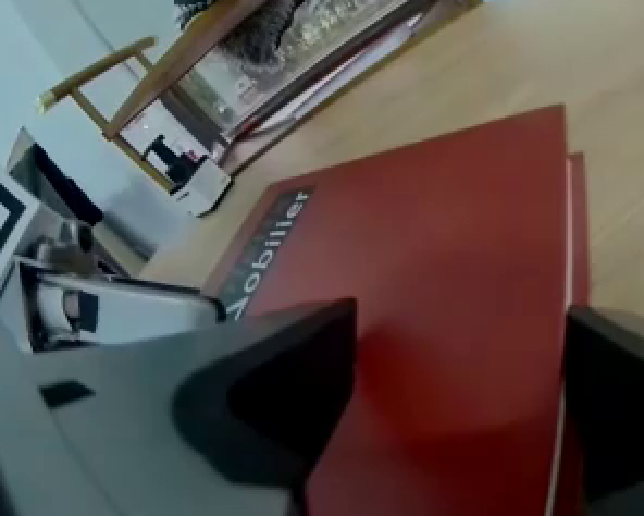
What's the range from the camera to the spot at pixel (431, 29), in inches?
Answer:
around 14.8 inches
Report the point-to-point distance between the spot at pixel (360, 279) and the spot at pixel (516, 419). (Unit: inches)
Answer:
around 2.8 inches
What is the depth value of the spot at pixel (366, 349), in inches?
Answer:
around 4.4 inches
Tell me the distance from the camera to the spot at pixel (601, 59). (Unit: inches)
Answer:
around 5.2 inches
Which is farther out, the spot at pixel (516, 419) or the spot at pixel (360, 279)?
Answer:
the spot at pixel (360, 279)
What is the depth separation between the spot at pixel (412, 427) and the spot at pixel (194, 94), the farther of the two, in inches?
Answer:
around 43.8 inches
